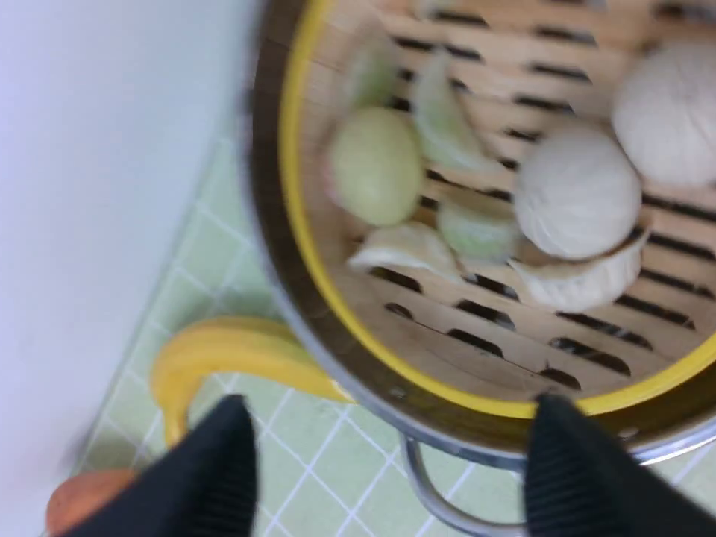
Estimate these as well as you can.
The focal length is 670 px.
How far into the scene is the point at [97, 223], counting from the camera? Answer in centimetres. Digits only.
38.3

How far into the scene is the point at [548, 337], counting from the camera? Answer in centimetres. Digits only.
29.0

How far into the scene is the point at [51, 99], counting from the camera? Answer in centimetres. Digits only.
32.2

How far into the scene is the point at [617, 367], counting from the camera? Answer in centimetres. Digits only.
28.3

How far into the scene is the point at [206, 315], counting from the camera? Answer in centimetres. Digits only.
42.7

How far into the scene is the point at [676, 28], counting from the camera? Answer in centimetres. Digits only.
25.1

